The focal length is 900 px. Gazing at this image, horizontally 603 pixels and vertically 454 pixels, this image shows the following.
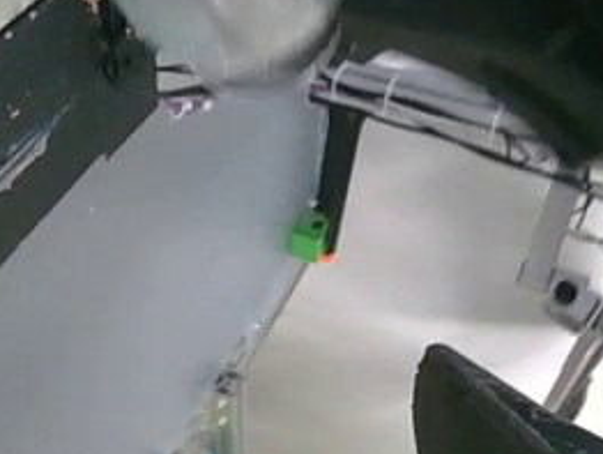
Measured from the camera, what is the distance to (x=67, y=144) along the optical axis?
50.1 centimetres

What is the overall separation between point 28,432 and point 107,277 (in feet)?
0.373

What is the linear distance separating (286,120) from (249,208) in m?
0.095

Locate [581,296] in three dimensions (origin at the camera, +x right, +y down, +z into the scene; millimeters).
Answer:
(279, 70, 932)

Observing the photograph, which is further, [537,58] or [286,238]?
[286,238]

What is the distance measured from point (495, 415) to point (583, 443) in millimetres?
11

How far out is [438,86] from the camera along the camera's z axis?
885mm

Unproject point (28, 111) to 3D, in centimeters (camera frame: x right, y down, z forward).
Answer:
(-14.3, -6.0, 46.2)

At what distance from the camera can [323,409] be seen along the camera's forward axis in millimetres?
1231

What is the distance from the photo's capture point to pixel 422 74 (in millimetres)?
888

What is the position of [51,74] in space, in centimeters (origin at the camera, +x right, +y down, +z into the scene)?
(-13.3, -8.1, 47.1)

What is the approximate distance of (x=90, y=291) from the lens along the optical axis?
0.584m

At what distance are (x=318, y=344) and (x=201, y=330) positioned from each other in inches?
15.83

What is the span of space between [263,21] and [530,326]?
905mm

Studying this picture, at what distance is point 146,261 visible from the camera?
2.155 feet

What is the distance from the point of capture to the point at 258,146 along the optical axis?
820mm

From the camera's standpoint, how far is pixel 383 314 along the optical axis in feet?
3.764

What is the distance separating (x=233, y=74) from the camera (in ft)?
0.803

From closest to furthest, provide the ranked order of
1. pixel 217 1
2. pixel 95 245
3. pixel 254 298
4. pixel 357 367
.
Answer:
pixel 217 1 → pixel 95 245 → pixel 254 298 → pixel 357 367

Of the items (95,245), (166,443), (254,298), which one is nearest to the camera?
(95,245)

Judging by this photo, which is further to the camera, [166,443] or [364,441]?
[364,441]

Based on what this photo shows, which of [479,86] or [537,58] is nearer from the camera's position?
[537,58]

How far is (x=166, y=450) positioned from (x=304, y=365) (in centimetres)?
41.4
